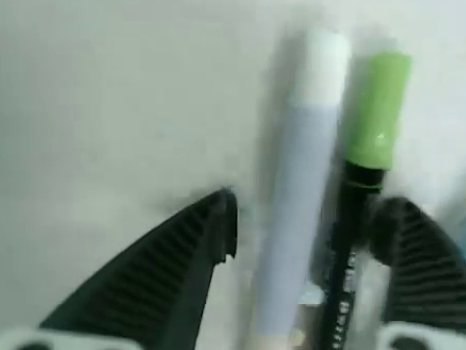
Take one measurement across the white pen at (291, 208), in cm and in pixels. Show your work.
True size ≈ 1.2 cm
Endpoints: (272, 205), (319, 214)
Apparent size = √((319 − 272)² + (214 − 205)²) = 48 px
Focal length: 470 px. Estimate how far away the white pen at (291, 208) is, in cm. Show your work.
Distance from the camera = focal length × true size ÷ apparent size = 470 × 1.2 ÷ 48 = 11.8 cm
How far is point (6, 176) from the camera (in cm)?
12.7
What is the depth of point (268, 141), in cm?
12.1
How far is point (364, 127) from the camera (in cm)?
11.6
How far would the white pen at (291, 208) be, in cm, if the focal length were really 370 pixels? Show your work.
Distance from the camera = focal length × true size ÷ apparent size = 370 × 1.2 ÷ 48 = 9.2 cm
